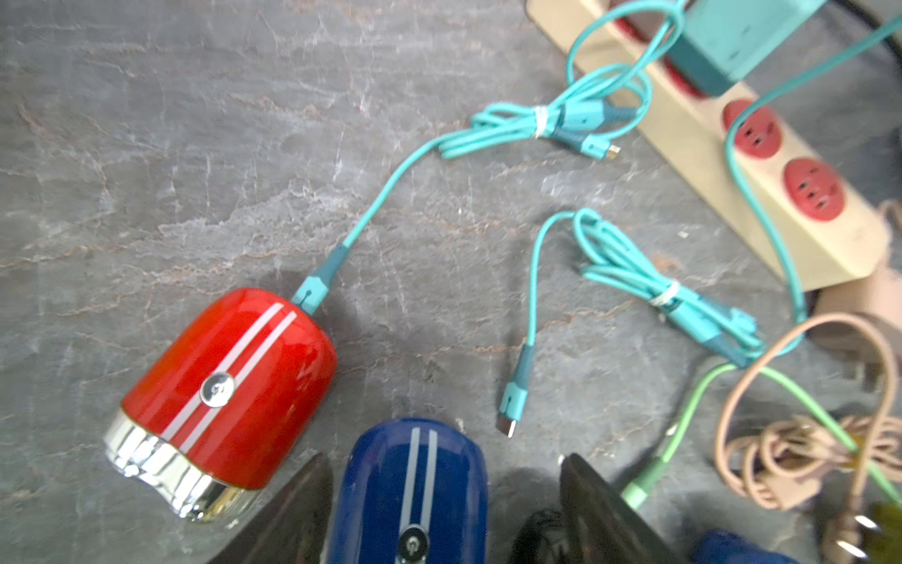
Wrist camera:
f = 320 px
If you want to line up with the blue shaver near column 415, row 489, is it a left or a right move? left
The red shaver near column 229, row 385 right of the gripper? Yes or no? no
In this camera frame, is the blue shaver near column 415, row 489 above or below where the gripper is pointing, i.e. should it move up or down? down
How far in the gripper's pointing direction does the red shaver near column 229, row 385 lie beyond the fingertips? 2.0 cm
From the hand camera, give the red shaver near column 229, row 385's vertical offset from the gripper centerline. up 1.1 cm
